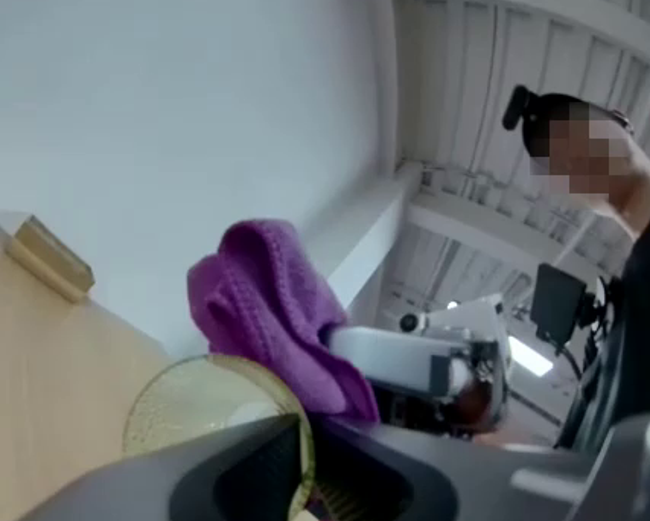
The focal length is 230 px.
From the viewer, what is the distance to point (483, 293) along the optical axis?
231.3 centimetres

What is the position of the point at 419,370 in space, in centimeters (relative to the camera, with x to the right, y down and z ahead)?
(4.8, 5.2, 10.1)

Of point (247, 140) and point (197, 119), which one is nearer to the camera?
point (197, 119)

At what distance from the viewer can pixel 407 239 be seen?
2550 millimetres

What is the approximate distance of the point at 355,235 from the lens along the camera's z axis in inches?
54.54

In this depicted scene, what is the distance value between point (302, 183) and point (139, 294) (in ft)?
2.819

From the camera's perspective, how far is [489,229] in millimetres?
1626

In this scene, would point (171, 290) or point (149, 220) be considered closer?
point (149, 220)

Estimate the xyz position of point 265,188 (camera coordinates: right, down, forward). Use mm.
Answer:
(-241, -309, 942)

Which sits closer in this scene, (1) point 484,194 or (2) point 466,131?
(2) point 466,131

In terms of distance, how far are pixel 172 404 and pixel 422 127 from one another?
6.815 ft

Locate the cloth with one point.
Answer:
[267,305]

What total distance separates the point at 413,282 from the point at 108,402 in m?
3.110

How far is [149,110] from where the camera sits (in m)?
0.484

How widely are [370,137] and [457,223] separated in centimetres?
90.0

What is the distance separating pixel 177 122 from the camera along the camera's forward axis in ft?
1.839

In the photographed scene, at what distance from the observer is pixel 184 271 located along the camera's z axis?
2.486 ft

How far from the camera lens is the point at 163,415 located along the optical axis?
0.085 m
